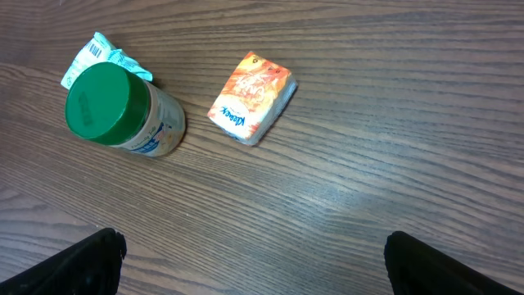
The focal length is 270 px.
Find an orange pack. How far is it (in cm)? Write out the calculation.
Location: (251, 97)
Edge pixels: (229, 134), (276, 64)
Apparent size = √((276 - 229)² + (134 - 64)²) = 84 px
Real size ≈ 7.6 cm
Depth = focal length × real size / apparent size = 270 × 7.6 / 84 = 24.4 cm
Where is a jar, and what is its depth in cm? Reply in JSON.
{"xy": [123, 114], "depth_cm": 20.2}
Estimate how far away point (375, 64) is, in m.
0.24
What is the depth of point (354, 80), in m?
0.24
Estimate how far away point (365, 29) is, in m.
0.25
